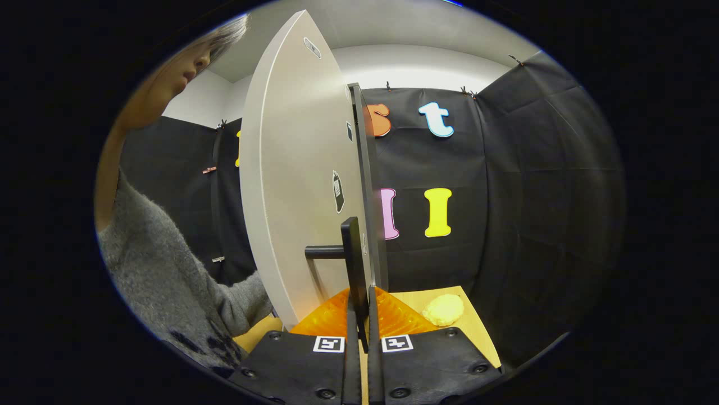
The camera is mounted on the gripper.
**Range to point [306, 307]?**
89 millimeters.

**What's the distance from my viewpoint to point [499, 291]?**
661 millimeters.

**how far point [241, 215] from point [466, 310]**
1267 millimeters.

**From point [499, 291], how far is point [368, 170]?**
999 millimeters.

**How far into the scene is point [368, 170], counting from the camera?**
348 millimeters.

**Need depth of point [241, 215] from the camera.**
945 millimeters.

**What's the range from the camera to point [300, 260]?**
95 millimeters.

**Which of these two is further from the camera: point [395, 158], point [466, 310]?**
Point [395, 158].

